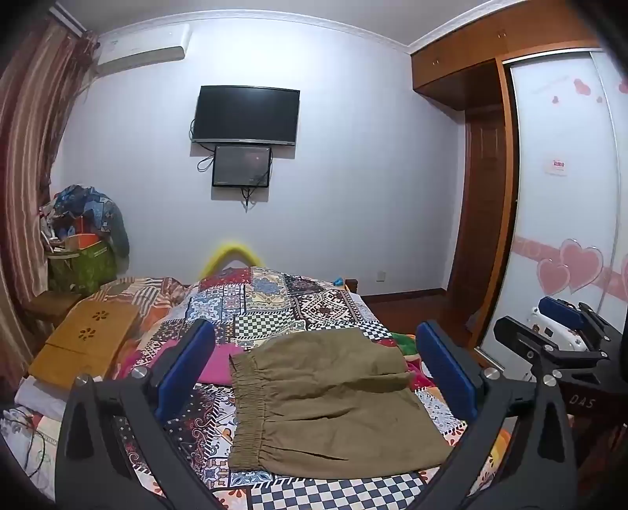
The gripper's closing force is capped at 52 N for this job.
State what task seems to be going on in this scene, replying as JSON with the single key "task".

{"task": "folding a garment on a bed"}

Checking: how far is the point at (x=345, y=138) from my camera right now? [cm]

173.2 cm

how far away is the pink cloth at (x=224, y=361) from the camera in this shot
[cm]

55.2 cm

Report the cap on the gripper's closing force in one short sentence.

The gripper's closing force is capped at 52 N.

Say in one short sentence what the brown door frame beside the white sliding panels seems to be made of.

It seems to be made of wood.

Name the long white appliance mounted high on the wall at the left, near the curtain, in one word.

Conditioner

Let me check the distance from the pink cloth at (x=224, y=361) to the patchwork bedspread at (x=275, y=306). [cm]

32.5 cm

